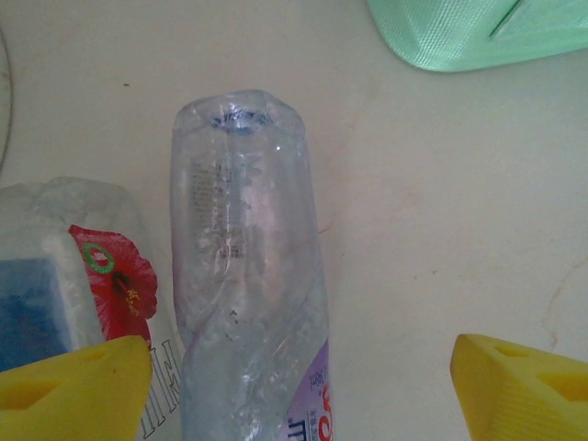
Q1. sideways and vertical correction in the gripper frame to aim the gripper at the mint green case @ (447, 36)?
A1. 5.7 cm to the right, 7.6 cm up

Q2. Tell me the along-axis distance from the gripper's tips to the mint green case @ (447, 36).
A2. roughly 8.7 cm

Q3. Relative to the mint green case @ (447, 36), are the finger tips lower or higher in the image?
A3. lower

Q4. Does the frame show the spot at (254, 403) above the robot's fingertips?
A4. no

